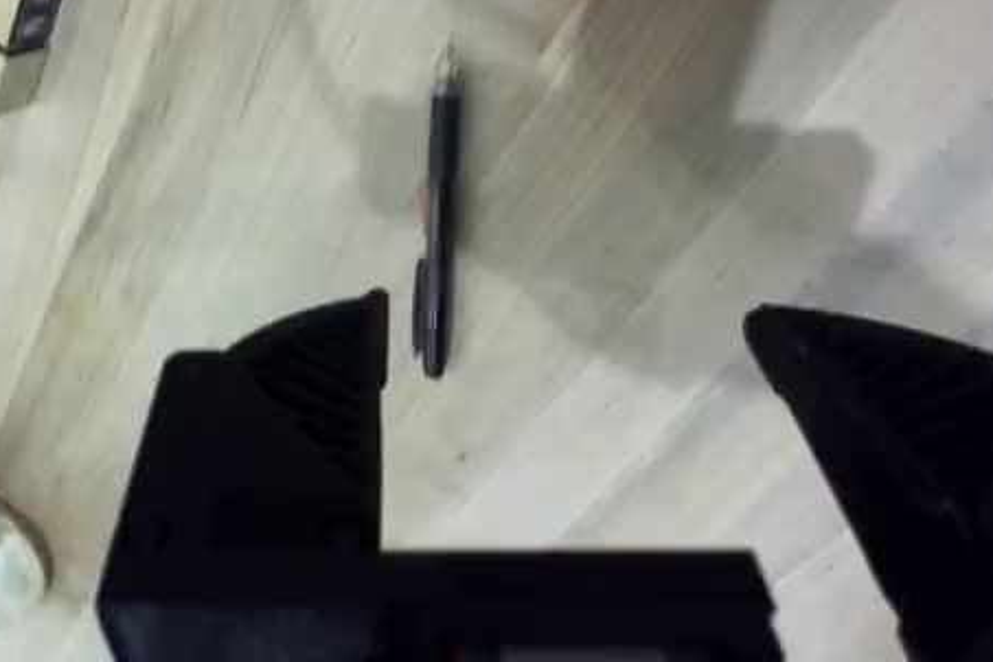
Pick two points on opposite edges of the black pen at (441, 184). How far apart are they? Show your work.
Physical size ~ 13.6 cm
Edge pixels: (427, 375), (451, 56)
Apparent size = sqrt((451 - 427)**2 + (375 - 56)**2) = 320 px
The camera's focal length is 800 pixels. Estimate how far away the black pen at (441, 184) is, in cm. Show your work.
Depth = focal length * physical size / apparent size = 800 * 13.6 / 320 = 34.0 cm
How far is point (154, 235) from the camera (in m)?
0.367
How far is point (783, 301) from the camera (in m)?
0.316
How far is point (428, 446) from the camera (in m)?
0.380
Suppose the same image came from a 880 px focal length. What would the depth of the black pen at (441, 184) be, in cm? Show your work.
Depth = focal length * physical size / apparent size = 880 * 13.6 / 320 = 37.4 cm
